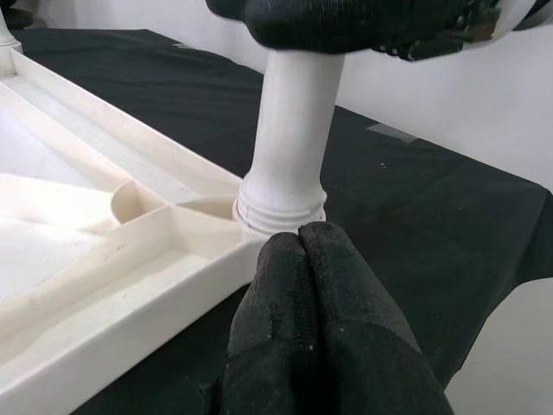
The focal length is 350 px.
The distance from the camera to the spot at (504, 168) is 462 mm.
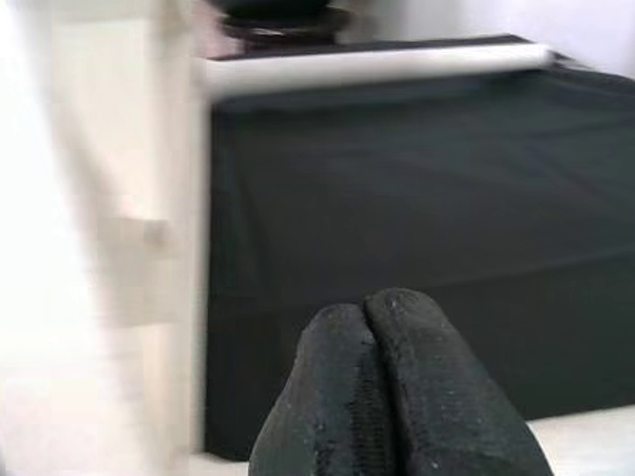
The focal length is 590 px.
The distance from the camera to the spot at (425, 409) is 64 mm.
